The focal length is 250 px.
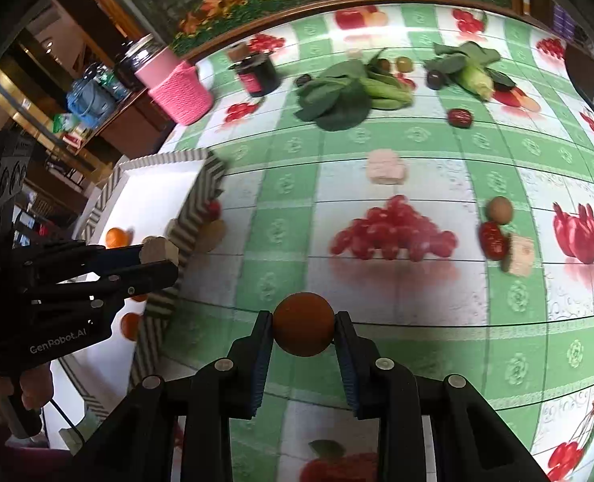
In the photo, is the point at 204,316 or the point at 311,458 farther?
the point at 204,316

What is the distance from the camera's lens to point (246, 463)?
0.128 m

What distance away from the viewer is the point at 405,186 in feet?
0.597

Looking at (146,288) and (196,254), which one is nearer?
(146,288)

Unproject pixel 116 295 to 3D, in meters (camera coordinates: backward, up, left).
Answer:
(-0.103, -0.027, 0.097)

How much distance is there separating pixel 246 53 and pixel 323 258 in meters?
0.298

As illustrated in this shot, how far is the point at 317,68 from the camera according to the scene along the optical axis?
315 mm

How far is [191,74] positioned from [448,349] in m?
0.465

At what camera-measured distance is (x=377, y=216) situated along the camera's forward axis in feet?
0.591

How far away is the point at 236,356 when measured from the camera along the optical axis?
79 millimetres

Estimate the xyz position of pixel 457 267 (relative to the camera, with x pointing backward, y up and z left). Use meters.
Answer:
(-0.144, -0.017, -0.111)

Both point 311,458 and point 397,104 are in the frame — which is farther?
point 397,104

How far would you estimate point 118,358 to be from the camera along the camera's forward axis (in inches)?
8.08

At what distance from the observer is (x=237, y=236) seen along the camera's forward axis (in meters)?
0.219

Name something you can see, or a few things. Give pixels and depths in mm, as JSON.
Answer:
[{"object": "plastic cloth", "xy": [431, 306], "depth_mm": 141}]

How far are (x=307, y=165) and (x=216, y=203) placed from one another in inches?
4.02

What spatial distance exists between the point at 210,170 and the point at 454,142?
0.798 feet

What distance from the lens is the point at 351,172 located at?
8.08 inches
